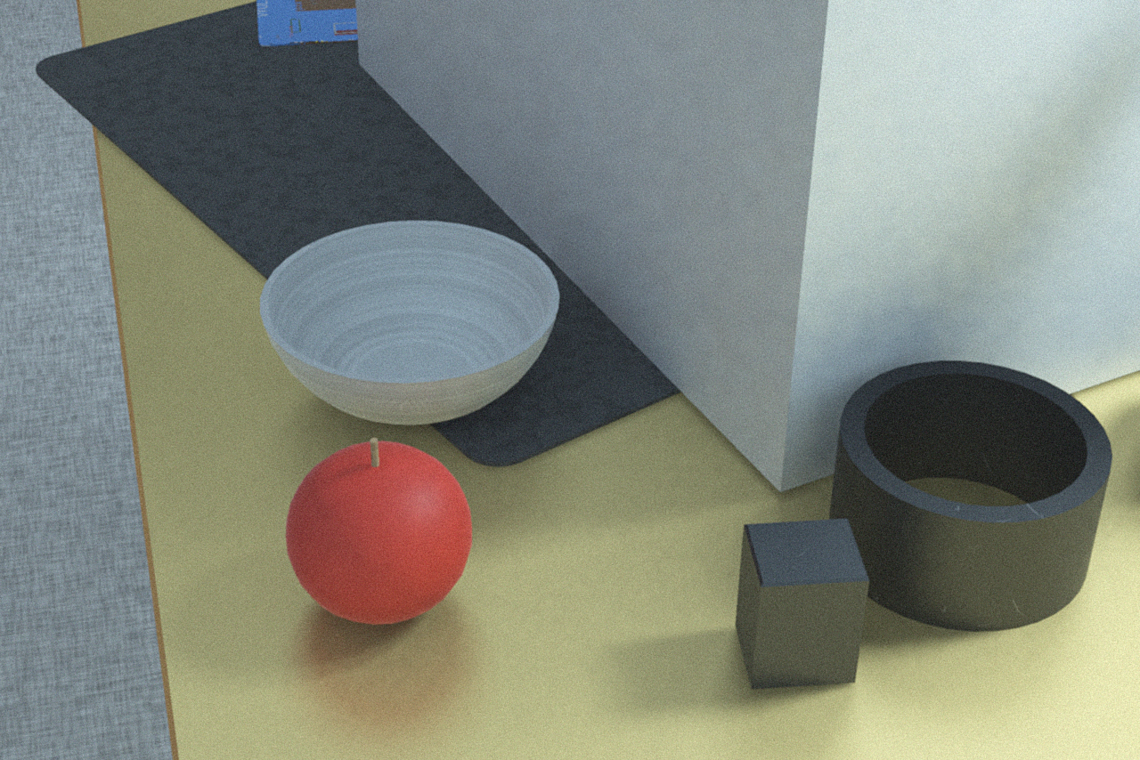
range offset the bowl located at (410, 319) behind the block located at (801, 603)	17.9cm
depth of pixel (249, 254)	82.7cm
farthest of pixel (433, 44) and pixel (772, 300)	pixel (433, 44)
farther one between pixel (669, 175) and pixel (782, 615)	pixel (669, 175)
